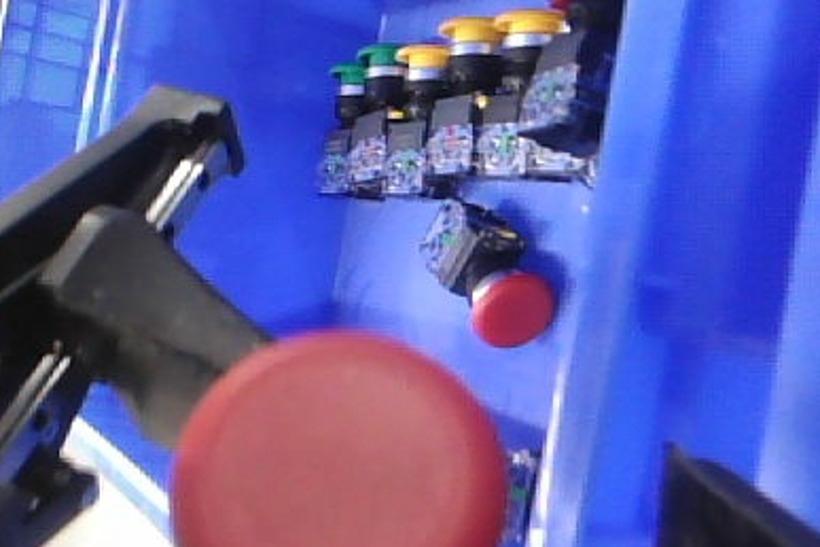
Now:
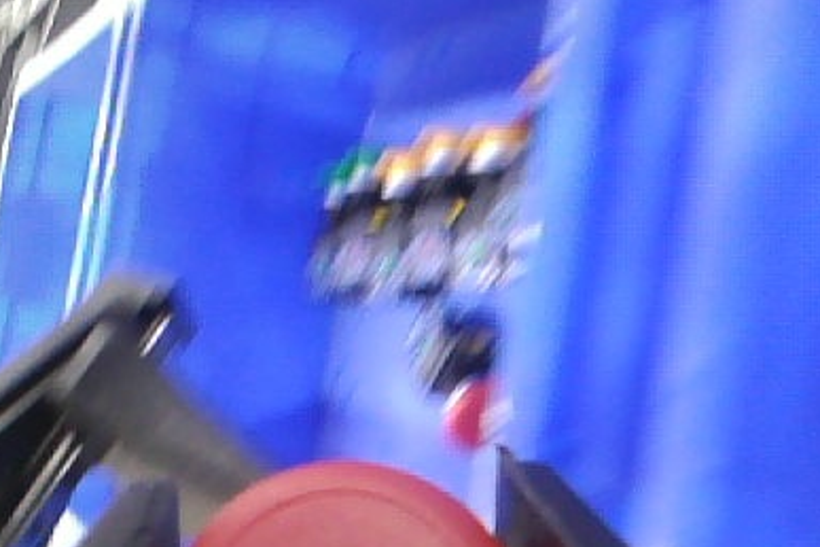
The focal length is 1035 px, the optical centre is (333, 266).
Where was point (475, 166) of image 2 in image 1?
[507, 50]
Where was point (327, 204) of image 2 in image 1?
[344, 94]
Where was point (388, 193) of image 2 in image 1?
[412, 78]
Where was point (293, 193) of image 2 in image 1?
[303, 95]
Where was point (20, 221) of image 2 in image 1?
[10, 129]
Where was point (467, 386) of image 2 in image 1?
[491, 284]
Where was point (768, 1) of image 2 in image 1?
out of view
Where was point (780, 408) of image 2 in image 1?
out of view
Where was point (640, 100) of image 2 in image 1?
out of view
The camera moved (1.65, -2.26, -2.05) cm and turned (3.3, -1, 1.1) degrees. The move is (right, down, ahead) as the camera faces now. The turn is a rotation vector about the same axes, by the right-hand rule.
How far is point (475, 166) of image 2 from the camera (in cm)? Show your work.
Match in image 1: (507, 50)
Lens distortion: small
Without the rotation = (507, 50) rotated by (-3.3, 1, -1.1) degrees = (520, 108)
Shift in y = 108 - 166 = -58 px
Pixels from centre = 108 - 266 = -158 px
Depth = (focal length * move down - pixels from centre * move ahead) / shift = (1035 * (-2.26) - (-158) * (-2.05)) / (-58) = (-2339.1 - 323.9) / (-58) = -2663 / (-58) = 45.9 cm
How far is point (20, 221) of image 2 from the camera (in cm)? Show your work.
Match in image 1: (10, 129)
Lens distortion: small
Without the rotation = (10, 129) rotated by (-3.3, 1, -1.1) degrees = (30, 196)
Shift in y = 196 - 221 = -25 px
Pixels from centre = 196 - 266 = -70 px
Depth = (focal length * move down - pixels from centre * move ahead) / shift = (1035 * (-2.26) - (-70) * (-2.05)) / (-25) = (-2339.1 - 143.5) / (-25) = -2482.6 / (-25) = 99.3 cm
